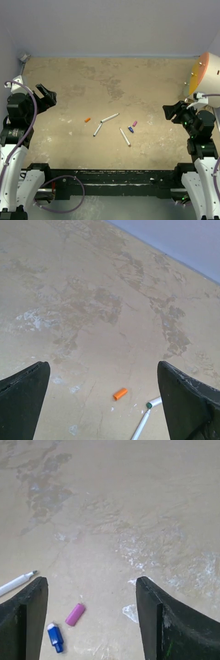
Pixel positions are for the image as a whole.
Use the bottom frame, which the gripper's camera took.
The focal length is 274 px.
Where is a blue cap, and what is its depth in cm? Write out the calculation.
Position in the image: (54, 637)
Opposite edges: (51, 623), (60, 652)
Size in the image = √((60 − 51)² + (652 − 623)²) = 30 px
Actual size ≈ 4.0 cm
Depth = focal length × actual size ÷ size in the image = 274 × 4.0 ÷ 30 = 36.5 cm
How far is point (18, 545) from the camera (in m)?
0.47
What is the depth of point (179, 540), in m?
0.34
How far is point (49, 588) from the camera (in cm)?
40.4
